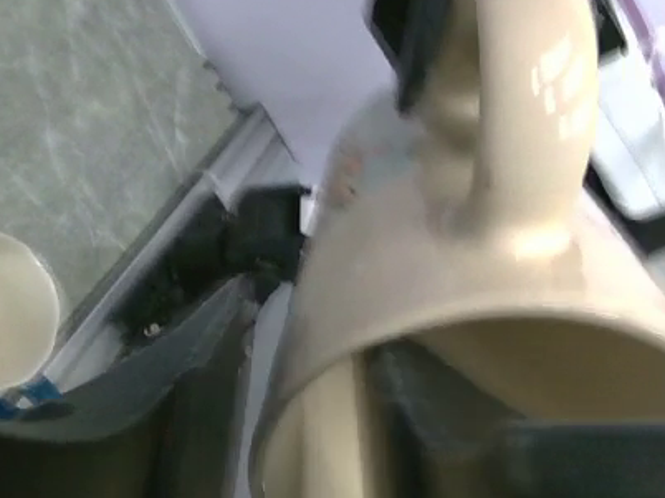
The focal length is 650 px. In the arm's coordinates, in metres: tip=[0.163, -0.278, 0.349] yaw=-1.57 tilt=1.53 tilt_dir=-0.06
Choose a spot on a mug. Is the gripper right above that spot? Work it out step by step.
Mug: at (497, 296)
Going straight down, the gripper lands: left of the picture
Error right in the picture ≈ -0.019 m (as if seen from straight overhead; perspective puts the point's pixel right of the landing spot)
Error up in the picture ≈ -0.023 m
Picture right, in the arm's axes = (cos(yaw), sin(yaw)) = (cos(-1.57), sin(-1.57)) = (0.001, -1.000)
Picture up, in the arm's axes = (-sin(yaw), cos(yaw)) = (1.000, 0.001)
Move = error right · picture right + error up · picture up = -0.019 · (0.001, -1.000) + (-0.023) · (1.000, 0.001) = (-0.023, 0.019) m
Goal = tip + move = (0.163, -0.278) + (-0.023, 0.019) = (0.140, -0.259) m
Length of the move = √((-0.023)² + 0.019²) = 0.030 m
Lined up (within 0.02 m)? 0.030 ≥ 0.02, so no
